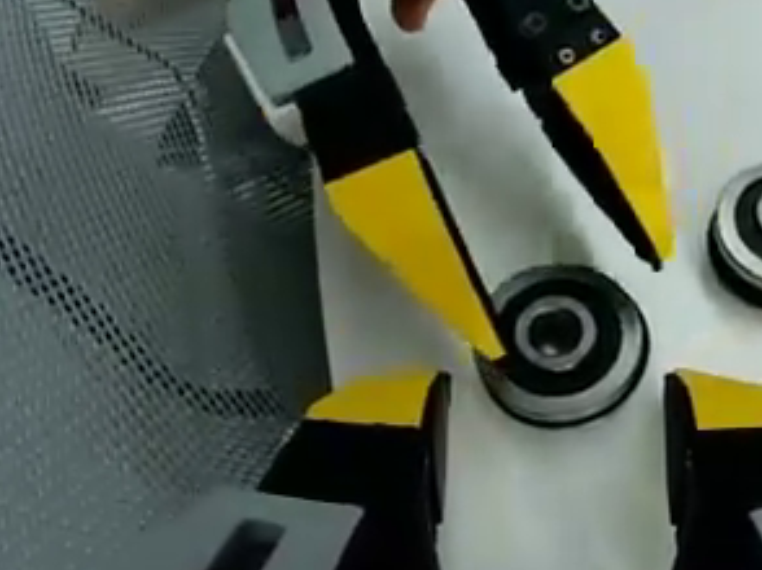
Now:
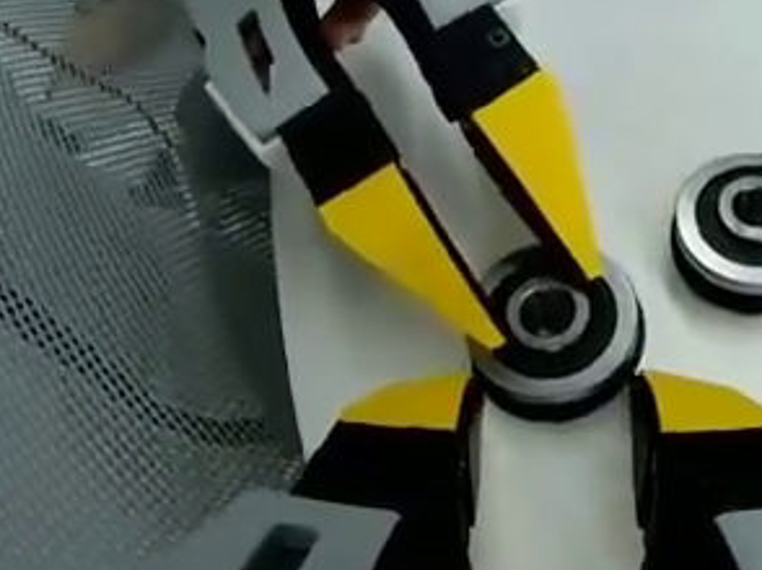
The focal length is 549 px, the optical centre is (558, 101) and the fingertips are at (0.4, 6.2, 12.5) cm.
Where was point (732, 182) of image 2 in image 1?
out of view
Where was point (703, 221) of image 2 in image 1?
[742, 222]
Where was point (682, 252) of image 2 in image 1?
[720, 250]
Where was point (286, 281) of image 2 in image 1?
[323, 249]
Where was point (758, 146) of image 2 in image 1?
out of view
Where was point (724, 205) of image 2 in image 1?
out of view
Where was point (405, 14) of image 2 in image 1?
out of view
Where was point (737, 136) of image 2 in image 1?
out of view
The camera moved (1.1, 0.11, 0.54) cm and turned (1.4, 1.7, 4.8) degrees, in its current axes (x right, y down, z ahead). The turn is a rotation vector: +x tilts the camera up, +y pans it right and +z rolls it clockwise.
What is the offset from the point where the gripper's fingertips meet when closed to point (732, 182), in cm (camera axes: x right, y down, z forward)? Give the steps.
Match in image 1: out of view, so can't triangulate
Depth ≈ 13.7 cm
Right of the camera ≈ 4.5 cm
Down from the camera ≈ 2.1 cm
From the fingertips = (right, down, depth) − fingertips = (4.5, 2.1, 13.7) − (0.4, 6.2, 12.5) = (4.1, -4.1, 1.2) cm
If I closed now, would that point be between the fingertips? no
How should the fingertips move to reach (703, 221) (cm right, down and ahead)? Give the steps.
Match in image 1: (742, 222)
Lens distortion: too large to triangulate
Depth ≈ 13.4 cm
Right of the camera ≈ 3.7 cm
Down from the camera ≈ 3.0 cm
From the fingertips = (right, down, depth) − fingertips = (3.7, 3.0, 13.4) − (0.4, 6.2, 12.5) = (3.3, -3.2, 0.9) cm
If I closed now, would that point be between the fingertips? no
